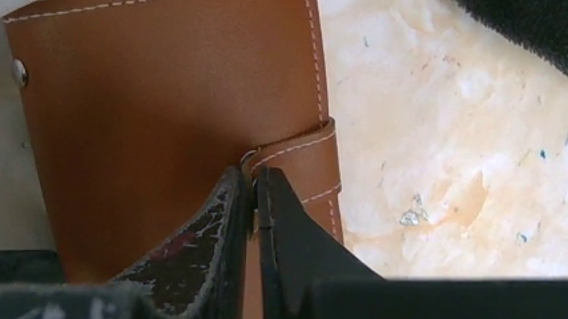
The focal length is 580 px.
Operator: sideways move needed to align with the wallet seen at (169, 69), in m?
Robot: 0.021 to the left
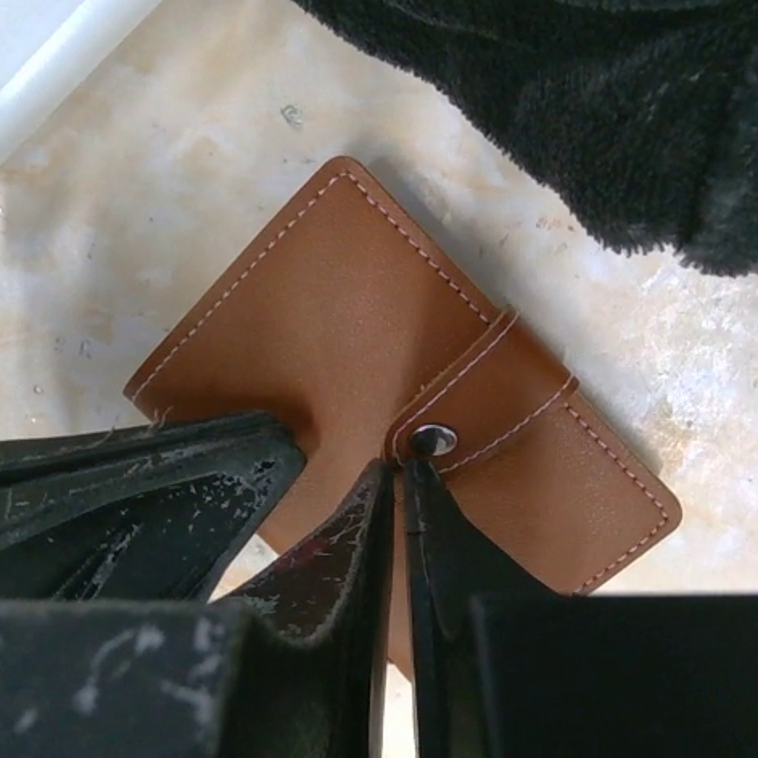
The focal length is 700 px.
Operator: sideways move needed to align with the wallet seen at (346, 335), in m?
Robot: 0.012 to the left
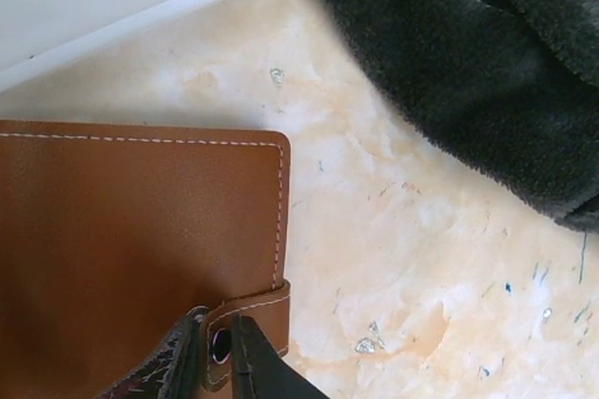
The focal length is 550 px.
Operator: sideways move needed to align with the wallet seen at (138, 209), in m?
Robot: 0.020 to the left
